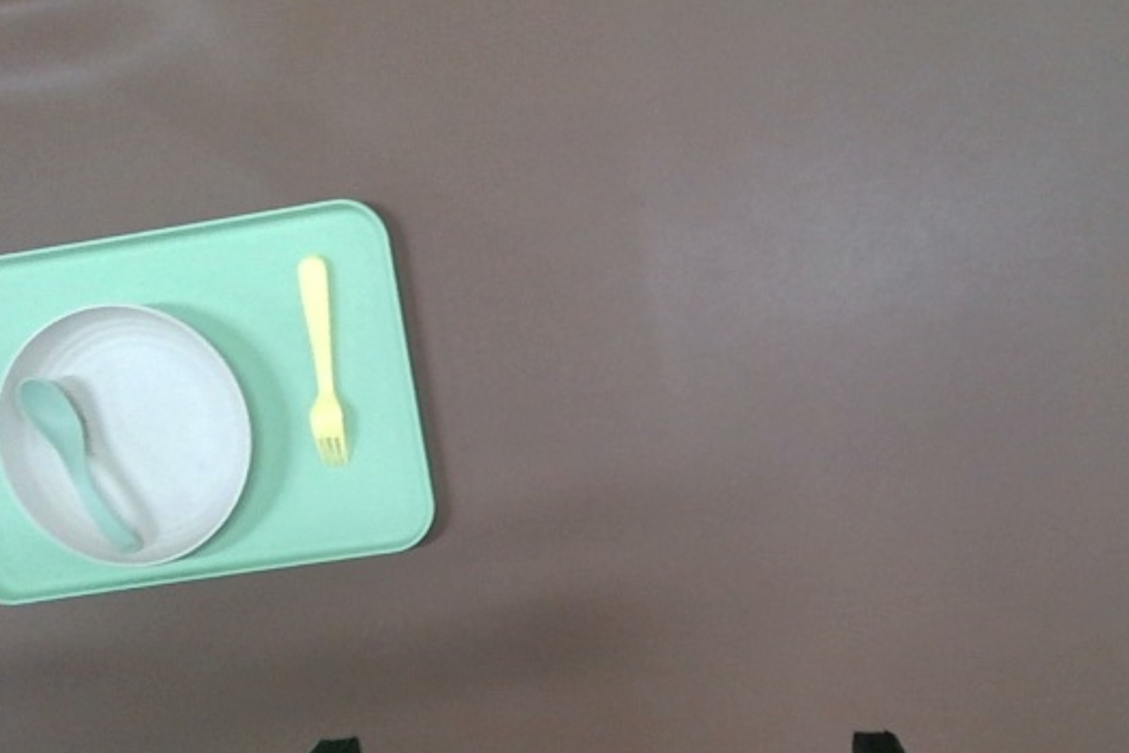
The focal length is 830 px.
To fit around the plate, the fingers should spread 19.7 cm.
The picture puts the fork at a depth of 62.2 cm.
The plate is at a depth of 62.9 cm.
